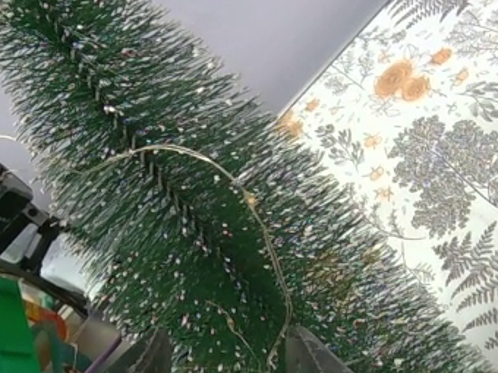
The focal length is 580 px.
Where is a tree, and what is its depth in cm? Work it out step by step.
Location: (207, 217)
Edge pixels: (104, 289), (290, 138)
Span in pixels = √((290 - 104)² + (289 - 138)²) = 240 px
Actual span ≈ 8.4 cm
Distance from the camera = focal length · actual span / span in pixels = 580 · 8.4 / 240 = 20.3 cm
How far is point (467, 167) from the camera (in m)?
0.484
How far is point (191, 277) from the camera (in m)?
0.199
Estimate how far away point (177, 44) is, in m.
0.191
